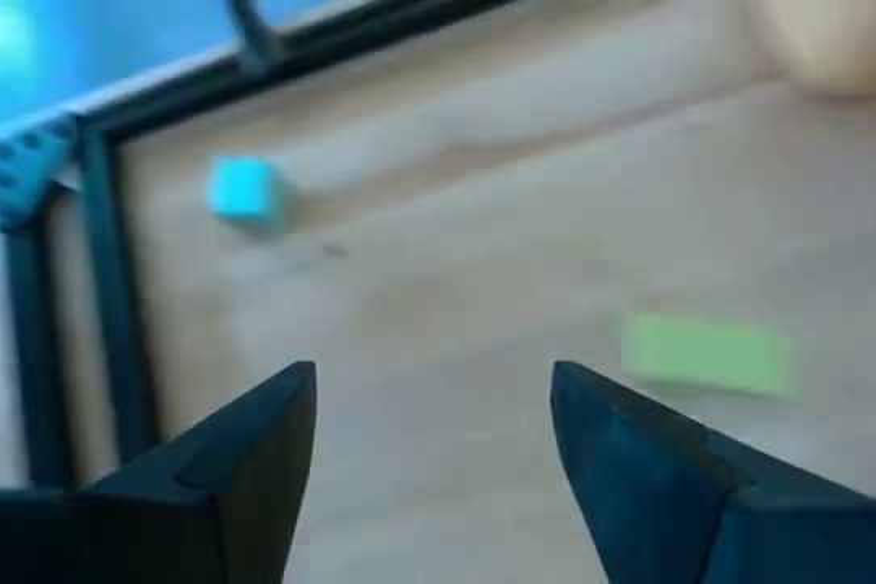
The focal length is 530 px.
Along its own axes, the gripper should go toward the teal cube by 9.3 centimetres to the left and 1.1 centimetres up.
Right now, the green bar is 20.9 centimetres from the gripper tips.
The forward distance from the fingertips along the tool axis to the teal cube is 19.5 centimetres.
